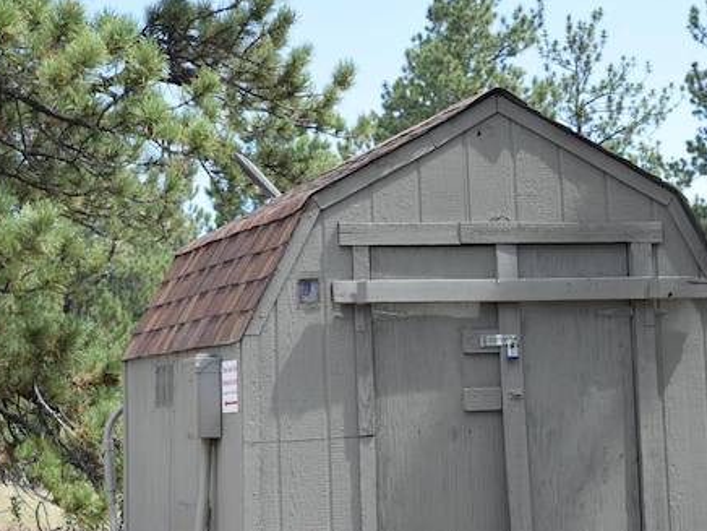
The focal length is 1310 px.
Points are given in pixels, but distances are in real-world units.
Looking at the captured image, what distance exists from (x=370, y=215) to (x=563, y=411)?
165cm

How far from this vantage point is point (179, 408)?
8.25 m

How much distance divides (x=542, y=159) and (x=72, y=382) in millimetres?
6129

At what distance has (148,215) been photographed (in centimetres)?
1324

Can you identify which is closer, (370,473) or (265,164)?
(370,473)

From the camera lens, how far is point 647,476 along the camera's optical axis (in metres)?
7.90

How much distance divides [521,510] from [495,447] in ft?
1.29

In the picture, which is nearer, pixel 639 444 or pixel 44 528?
pixel 639 444

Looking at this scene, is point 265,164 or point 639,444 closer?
point 639,444

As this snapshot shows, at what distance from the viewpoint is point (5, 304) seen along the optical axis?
12095 millimetres

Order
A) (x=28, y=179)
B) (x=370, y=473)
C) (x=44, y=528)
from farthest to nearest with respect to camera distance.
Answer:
(x=44, y=528), (x=28, y=179), (x=370, y=473)

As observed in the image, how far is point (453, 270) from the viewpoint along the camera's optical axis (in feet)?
25.5

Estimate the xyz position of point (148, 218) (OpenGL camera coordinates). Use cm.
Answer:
(-207, 48, -1331)

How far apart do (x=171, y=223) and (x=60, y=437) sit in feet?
8.05

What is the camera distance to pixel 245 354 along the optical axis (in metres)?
7.33

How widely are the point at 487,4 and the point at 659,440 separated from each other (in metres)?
21.0

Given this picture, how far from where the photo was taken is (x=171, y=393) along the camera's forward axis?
28.1ft

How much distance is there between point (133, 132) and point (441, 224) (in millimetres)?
5435

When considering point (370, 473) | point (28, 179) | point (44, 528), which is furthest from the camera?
point (44, 528)

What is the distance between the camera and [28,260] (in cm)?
1092

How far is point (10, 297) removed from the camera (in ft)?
39.7

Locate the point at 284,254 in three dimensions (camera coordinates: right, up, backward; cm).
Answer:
(-39, 6, -749)

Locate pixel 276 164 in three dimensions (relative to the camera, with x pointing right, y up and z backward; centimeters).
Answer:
(-89, 116, -1516)
